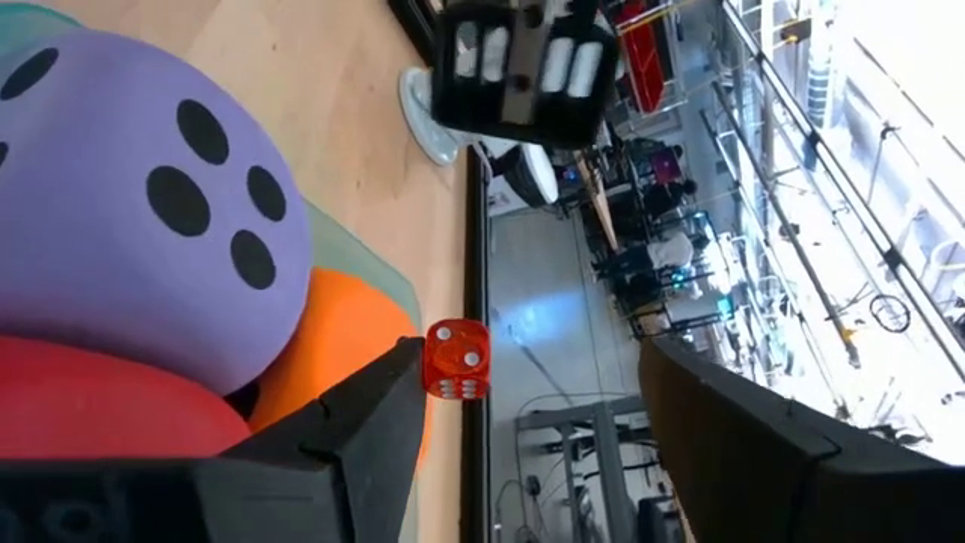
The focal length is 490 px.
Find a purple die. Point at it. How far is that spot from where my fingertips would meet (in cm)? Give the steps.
Where the fingertips would meet: at (532, 358), depth ≈ 10.9 cm
Purple die: at (156, 248), depth ≈ 10.2 cm
Ahead = object depth - fingertip depth = 10.2 - 10.9 = -0.7 cm
Right of the fingertips ≈ -8.0 cm
Down from the fingertips ≈ -2.4 cm
Distance = √(ahead² + right² + down²) = √((-0.7)² + (-8.0)² + (-2.4)²) = 8.4 cm
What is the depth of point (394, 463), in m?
0.08
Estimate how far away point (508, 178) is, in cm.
225.3
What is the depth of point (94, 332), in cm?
9.9
